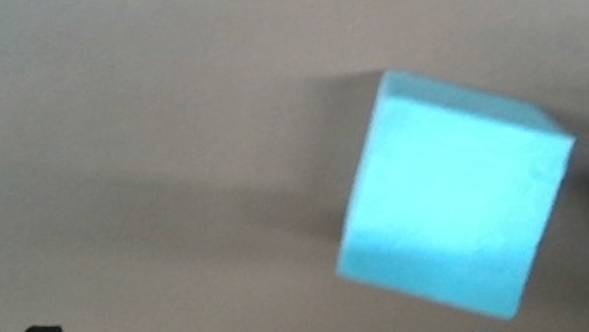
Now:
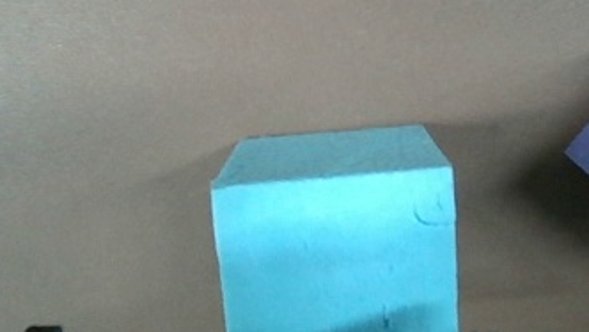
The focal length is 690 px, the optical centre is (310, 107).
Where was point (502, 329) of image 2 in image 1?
[536, 289]
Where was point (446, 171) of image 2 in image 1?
[566, 142]
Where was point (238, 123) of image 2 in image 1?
[387, 56]
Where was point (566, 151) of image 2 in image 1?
out of view
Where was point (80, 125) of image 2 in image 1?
[260, 15]
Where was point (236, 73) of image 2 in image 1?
[400, 16]
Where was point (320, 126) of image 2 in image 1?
[451, 80]
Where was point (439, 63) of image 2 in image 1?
[565, 61]
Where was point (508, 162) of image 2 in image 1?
out of view
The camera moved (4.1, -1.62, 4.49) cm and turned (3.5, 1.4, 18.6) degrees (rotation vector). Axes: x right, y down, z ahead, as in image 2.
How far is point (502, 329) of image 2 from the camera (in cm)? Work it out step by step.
Match in image 1: (536, 289)
Lens distortion: small
Without the rotation = (536, 289) rotated by (-3.5, -1.4, -18.6) degrees = (574, 252)
Shift in y = 252 − 329 = -77 px
Pixels from centre = 252 − 107 = 145 px
Depth = (focal length × move down − pixels from centre × move ahead) ÷ shift = (690 × (-1.62) − 145 × 4.49) ÷ (-77) = (-1117.8 − 651.05) ÷ (-77) = -1768.85 ÷ (-77) = 23.0 cm
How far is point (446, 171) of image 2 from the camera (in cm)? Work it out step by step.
Match in image 1: (566, 142)
Lens distortion: small
Without the rotation = (566, 142) rotated by (-3.5, -1.4, -18.6) degrees = (552, 103)
Shift in x = 552 − 446 = 106 px
Pixels from centre = 552 − 310 = 242 px
Depth = (focal length × move right − pixels from centre × move ahead) ÷ shift = (690 × 4.1 − 242 × 4.49) ÷ 106 = (2829 − 1086.58) ÷ 106 = 1742.42 ÷ 106 = 16.4 cm
